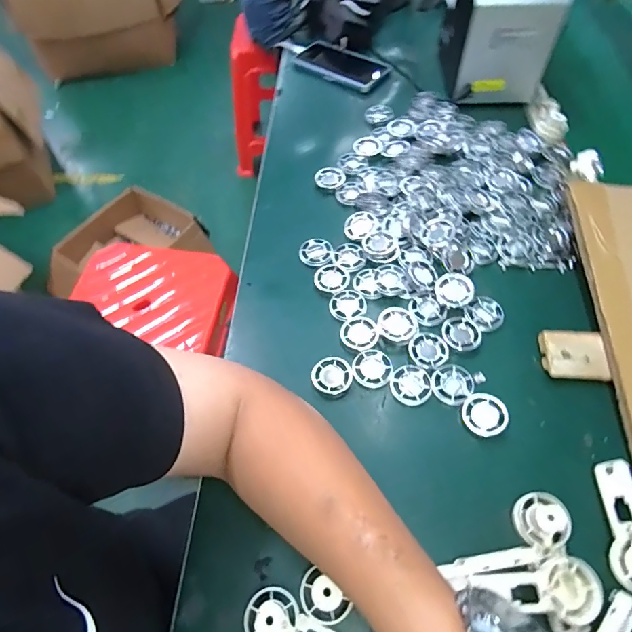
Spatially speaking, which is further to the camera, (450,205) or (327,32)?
(327,32)

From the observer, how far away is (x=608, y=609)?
11.83 inches

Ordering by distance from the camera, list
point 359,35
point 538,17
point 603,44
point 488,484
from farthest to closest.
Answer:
point 603,44 → point 359,35 → point 538,17 → point 488,484

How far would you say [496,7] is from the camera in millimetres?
557

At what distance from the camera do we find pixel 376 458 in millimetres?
402

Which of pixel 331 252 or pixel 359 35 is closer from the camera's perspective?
pixel 331 252

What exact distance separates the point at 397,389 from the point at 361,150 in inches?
14.46

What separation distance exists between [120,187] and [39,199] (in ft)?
0.927

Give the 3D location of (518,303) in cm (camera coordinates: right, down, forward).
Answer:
(22.5, -1.4, 46.7)

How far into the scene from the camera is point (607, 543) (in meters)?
0.331

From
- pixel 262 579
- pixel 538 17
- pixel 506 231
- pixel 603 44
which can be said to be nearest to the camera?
pixel 262 579

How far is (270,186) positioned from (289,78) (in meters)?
0.296

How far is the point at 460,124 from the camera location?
2.063ft

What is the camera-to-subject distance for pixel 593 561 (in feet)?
1.057

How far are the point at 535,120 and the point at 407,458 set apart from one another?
552 millimetres

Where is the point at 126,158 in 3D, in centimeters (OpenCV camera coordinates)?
(-78.6, -65.4, 174.6)

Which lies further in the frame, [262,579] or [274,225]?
[274,225]

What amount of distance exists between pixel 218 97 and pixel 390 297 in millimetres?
1693

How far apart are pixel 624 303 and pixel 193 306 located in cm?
65.6

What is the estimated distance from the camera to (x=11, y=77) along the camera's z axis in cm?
133.2

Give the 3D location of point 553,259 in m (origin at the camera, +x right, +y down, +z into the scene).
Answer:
(0.275, -0.066, 0.489)

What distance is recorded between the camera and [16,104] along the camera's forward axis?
133.0 centimetres

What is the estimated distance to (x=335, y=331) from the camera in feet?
1.460
